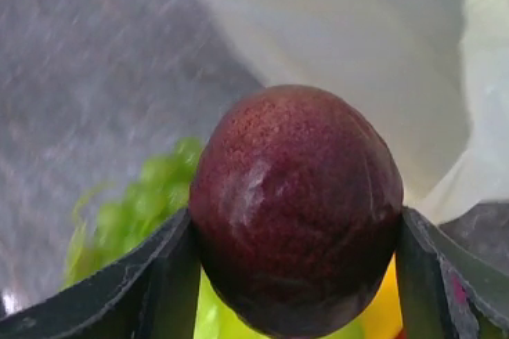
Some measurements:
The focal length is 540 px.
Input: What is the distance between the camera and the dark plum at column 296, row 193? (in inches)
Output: around 4.8 inches
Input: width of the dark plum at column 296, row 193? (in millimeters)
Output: around 54 millimeters
